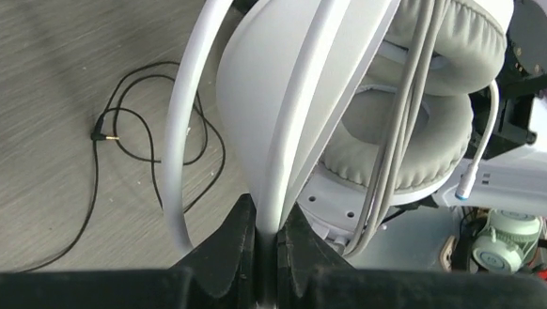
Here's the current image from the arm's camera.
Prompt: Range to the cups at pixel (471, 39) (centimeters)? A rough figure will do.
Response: About 20 centimetres.

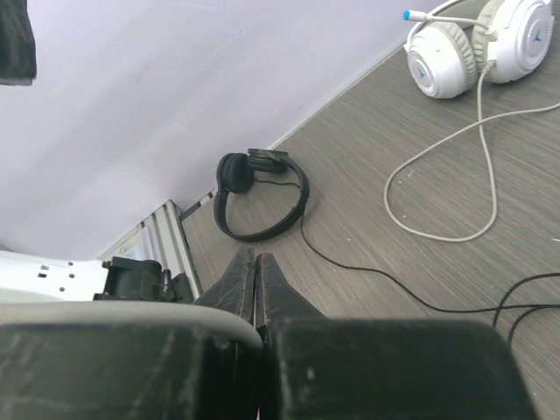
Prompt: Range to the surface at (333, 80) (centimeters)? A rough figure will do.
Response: About 75 centimetres.

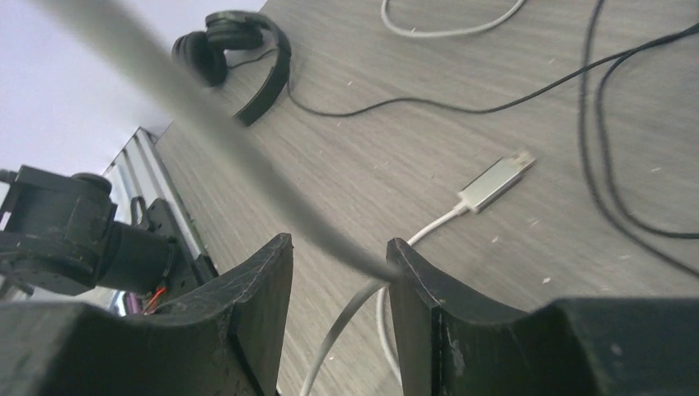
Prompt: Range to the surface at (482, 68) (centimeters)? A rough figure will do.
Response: About 26 centimetres.

